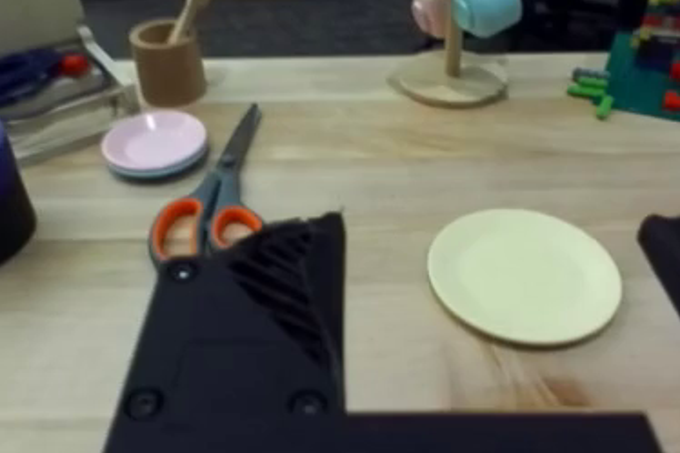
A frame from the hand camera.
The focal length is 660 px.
### Which of these is closer to the viewer: the small pink dish near column 157, row 139 or the yellow plate?
The yellow plate

### How wide is the yellow plate from the gripper's point of view? Roughly is fine.
Approximately 5 inches

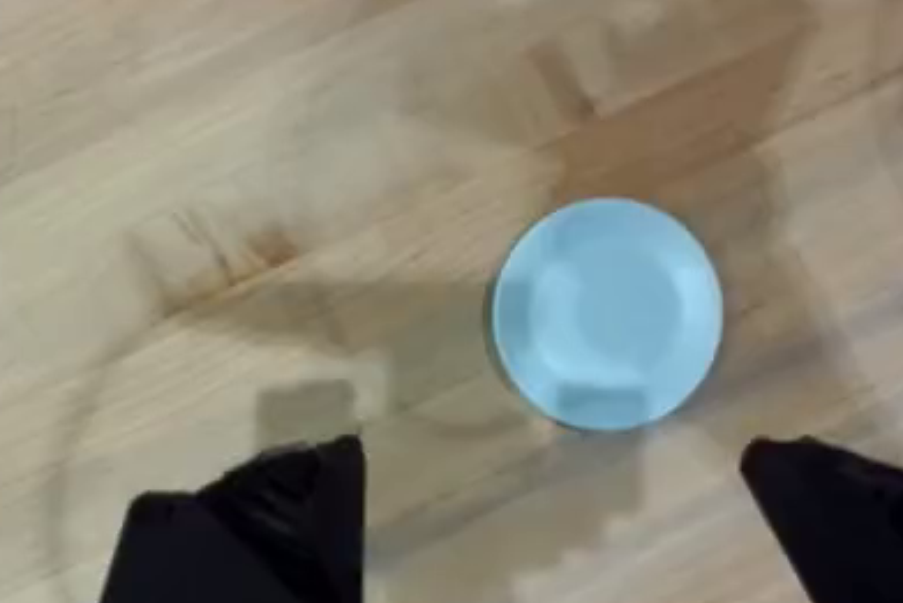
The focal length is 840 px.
### How wide is the light blue plate from the gripper's point of view? Roughly is fine.
Approximately 5 inches

